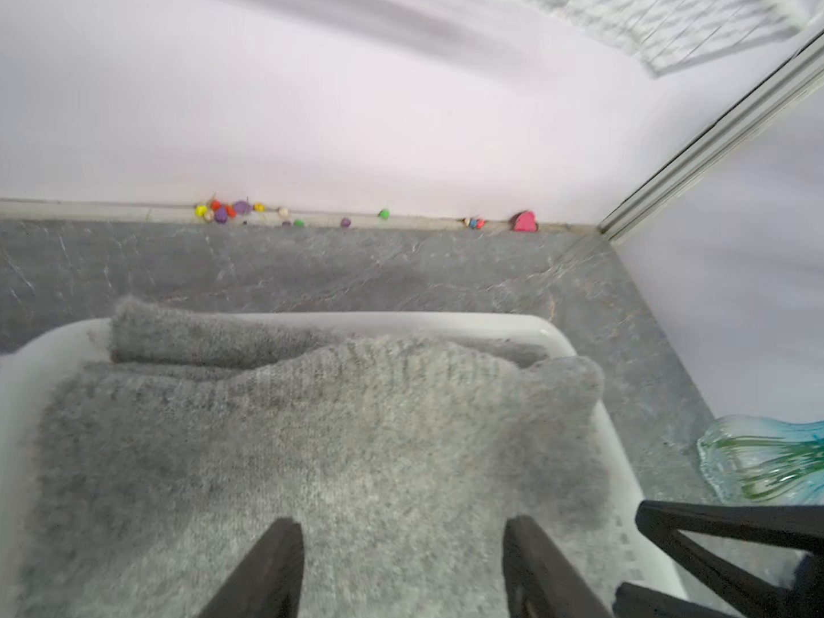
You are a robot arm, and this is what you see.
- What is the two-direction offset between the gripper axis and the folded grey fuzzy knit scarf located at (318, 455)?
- 3.5 centimeters left / 4.6 centimeters down.
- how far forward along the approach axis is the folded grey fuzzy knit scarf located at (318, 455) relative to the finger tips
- 7.1 centimeters.
